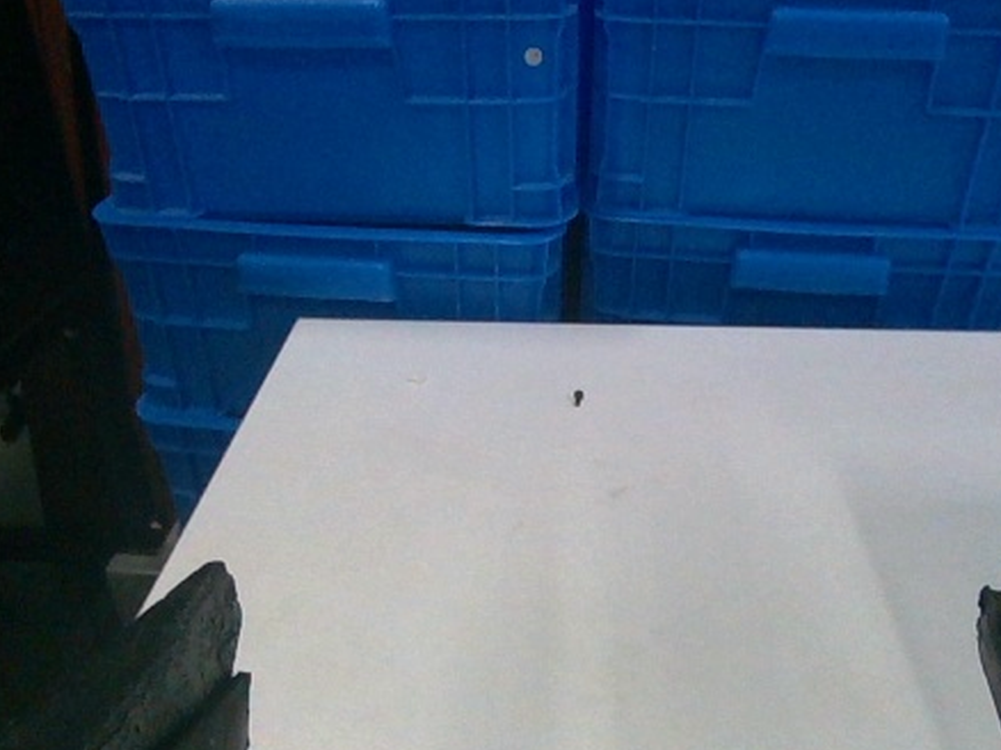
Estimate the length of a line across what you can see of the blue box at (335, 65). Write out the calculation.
Physical size ≈ 29.8 cm
Edges: (88, 62), (577, 69)
Size in pixels = √((577 - 88)² + (69 - 62)²) = 489 px
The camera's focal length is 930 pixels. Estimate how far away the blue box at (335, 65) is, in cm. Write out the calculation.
Distance = focal length · physical size / size in pixels = 930 · 29.8 / 489 = 56.7 cm
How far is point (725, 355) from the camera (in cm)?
56.2
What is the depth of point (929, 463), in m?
0.48
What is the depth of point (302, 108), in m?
0.56
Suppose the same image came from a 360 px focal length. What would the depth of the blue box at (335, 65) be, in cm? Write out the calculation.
Distance = focal length · physical size / size in pixels = 360 · 29.8 / 489 = 21.9 cm
